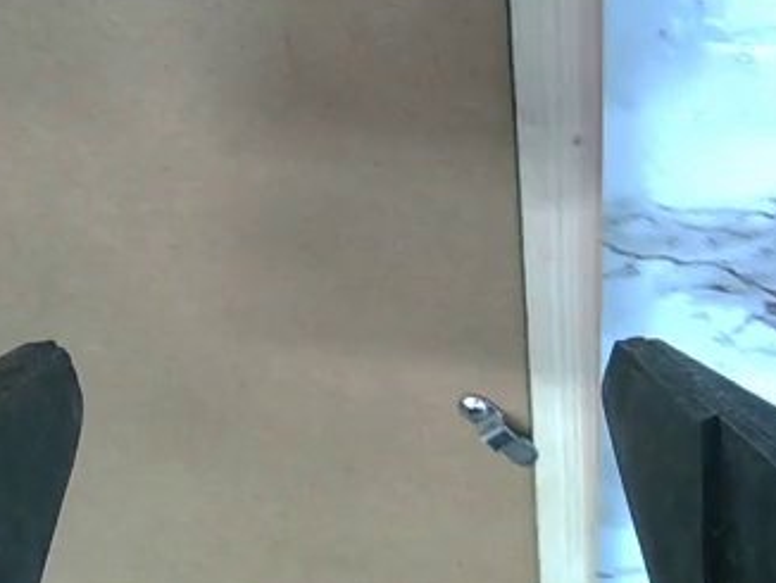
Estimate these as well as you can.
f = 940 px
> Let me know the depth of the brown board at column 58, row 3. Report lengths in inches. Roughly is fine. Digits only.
7
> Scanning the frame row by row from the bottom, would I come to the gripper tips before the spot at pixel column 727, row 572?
no
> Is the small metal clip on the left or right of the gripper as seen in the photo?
right
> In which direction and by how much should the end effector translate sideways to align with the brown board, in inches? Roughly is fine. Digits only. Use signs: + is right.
-2
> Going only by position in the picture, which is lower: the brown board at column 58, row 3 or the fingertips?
the fingertips
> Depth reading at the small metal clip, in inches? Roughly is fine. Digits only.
9
